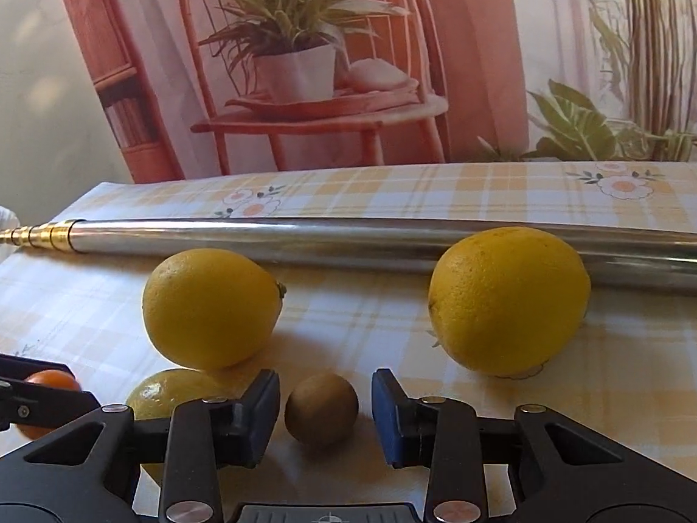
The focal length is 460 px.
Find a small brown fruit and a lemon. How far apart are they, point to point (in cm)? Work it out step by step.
Small brown fruit: at (323, 403), depth ~ 15.3 cm
Lemon: at (509, 290), depth ~ 13.9 cm
Difference across the image ~ 7.2 cm
Depth difference = 15.3 - 13.9 = 1.4 cm
Total distance = sqrt(difference across the image**2 + depth difference**2) = sqrt(7.2**2 + 1.4**2) = 7.3 cm
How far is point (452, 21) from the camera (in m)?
0.499
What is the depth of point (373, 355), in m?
0.193
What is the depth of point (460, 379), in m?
0.170
